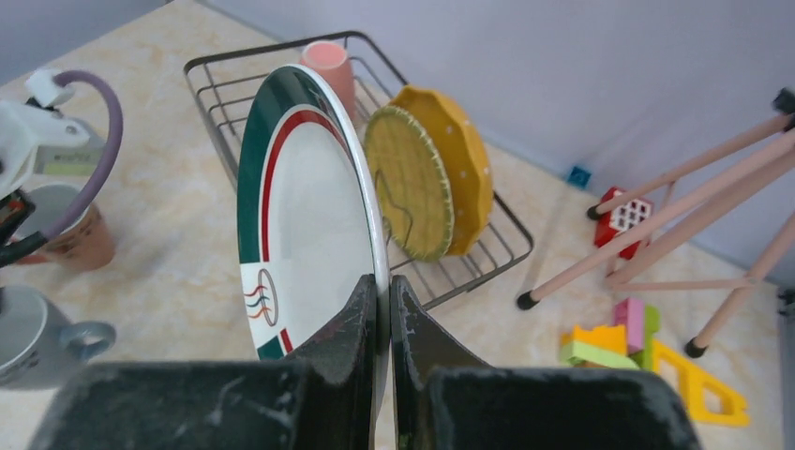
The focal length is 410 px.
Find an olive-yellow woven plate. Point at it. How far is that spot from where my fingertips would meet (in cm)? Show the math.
Where the fingertips would meet: at (386, 283), depth ≈ 14.9 cm
Olive-yellow woven plate: at (404, 161), depth ≈ 45.6 cm
Forward = object depth - fingertip depth = 45.6 - 14.9 = 30.7 cm
Right of the fingertips ≈ 1.1 cm
Down from the fingertips ≈ -9.4 cm
Distance = √(forward² + right² + down²) = √(30.7² + 1.1² + (-9.4)²) = 32.1 cm
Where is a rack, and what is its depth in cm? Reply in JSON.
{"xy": [224, 75], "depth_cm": 65.6}
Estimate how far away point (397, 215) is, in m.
0.498
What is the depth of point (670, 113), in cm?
53.0
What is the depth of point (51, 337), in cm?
30.2
